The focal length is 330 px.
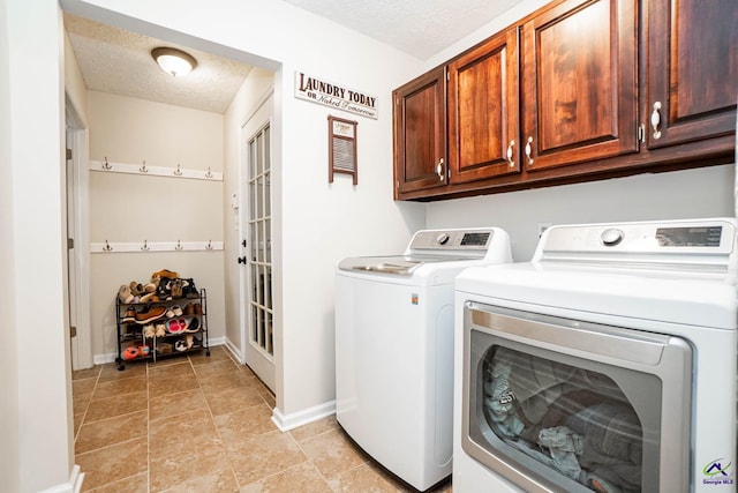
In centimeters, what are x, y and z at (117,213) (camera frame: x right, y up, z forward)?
(-239, 32, 309)

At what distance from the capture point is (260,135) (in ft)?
8.57

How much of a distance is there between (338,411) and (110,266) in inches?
106

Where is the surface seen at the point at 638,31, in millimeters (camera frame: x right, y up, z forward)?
(996, 793, 1202)

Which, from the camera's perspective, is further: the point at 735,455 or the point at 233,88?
the point at 233,88

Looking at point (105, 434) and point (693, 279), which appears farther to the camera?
point (105, 434)

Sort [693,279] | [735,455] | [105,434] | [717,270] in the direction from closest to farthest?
[735,455] → [693,279] → [717,270] → [105,434]

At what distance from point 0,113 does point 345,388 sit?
1.80m

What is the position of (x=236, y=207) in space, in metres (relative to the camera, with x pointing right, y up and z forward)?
(-1.26, 0.37, 3.10)

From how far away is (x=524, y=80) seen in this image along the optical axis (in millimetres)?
1546

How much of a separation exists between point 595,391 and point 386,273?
0.83m

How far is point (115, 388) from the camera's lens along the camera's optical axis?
242 cm

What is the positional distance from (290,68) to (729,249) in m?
2.05

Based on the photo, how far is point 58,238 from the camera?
4.36 feet

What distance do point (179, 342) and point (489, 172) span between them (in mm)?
3055

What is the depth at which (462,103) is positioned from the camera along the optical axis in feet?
6.04

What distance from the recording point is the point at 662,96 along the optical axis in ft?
3.79

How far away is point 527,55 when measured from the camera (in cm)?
153

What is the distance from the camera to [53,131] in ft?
4.29

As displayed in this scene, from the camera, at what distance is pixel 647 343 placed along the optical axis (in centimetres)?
72

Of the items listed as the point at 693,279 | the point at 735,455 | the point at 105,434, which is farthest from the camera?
the point at 105,434

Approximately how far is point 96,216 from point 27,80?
2.15 m
